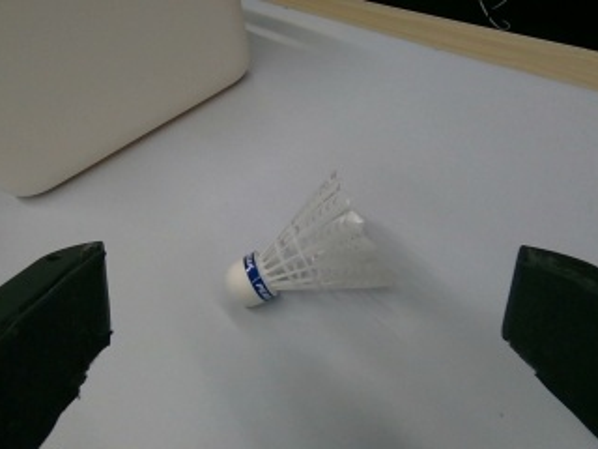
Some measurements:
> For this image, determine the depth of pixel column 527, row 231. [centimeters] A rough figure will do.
Roughly 23 centimeters from the viewpoint.
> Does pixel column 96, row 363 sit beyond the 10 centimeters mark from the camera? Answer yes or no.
Yes.
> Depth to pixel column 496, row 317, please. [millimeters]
Somewhere near 196 millimeters.
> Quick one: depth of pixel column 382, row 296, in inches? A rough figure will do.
It's 8 inches away.
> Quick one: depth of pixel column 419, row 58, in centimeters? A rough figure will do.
About 35 centimeters.
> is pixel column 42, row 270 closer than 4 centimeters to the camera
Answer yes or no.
No.
